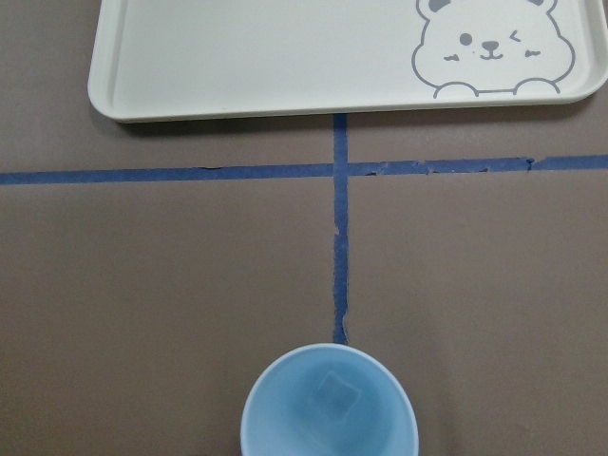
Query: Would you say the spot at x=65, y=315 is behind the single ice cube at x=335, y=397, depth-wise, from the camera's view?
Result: yes
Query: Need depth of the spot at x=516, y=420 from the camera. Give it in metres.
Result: Roughly 0.257 metres.
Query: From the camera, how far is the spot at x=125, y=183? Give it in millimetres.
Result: 327 millimetres or so.
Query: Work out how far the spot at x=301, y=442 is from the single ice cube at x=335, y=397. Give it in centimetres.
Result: Roughly 3.1 centimetres in a straight line.
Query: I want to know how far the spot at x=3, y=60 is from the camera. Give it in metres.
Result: Depth: 0.371 metres.
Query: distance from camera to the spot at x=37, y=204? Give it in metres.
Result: About 0.331 metres.
